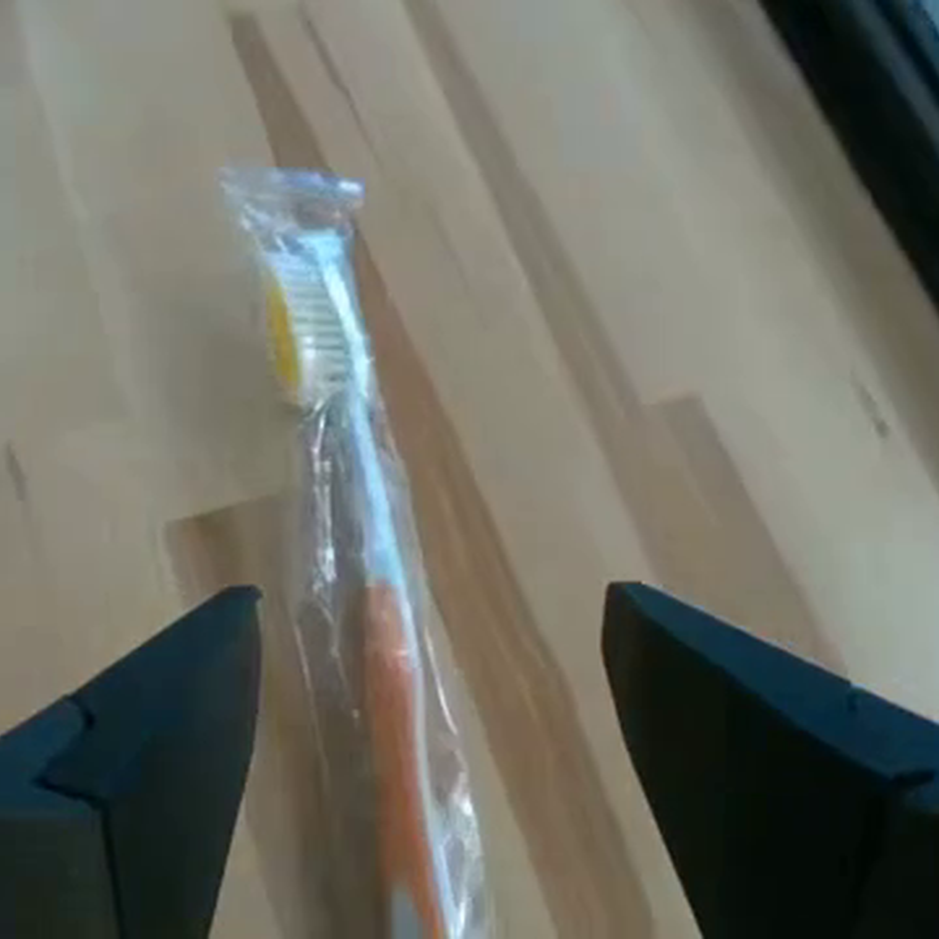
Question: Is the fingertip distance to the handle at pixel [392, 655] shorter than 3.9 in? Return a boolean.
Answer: true

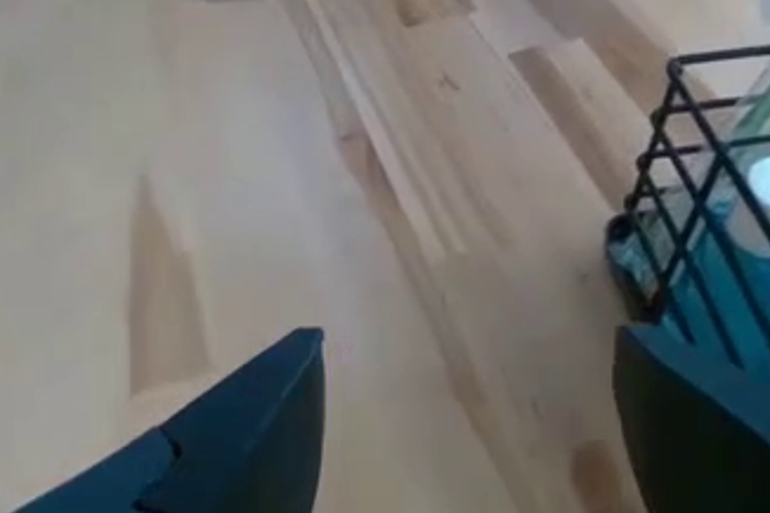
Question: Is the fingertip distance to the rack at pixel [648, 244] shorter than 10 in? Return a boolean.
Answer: true

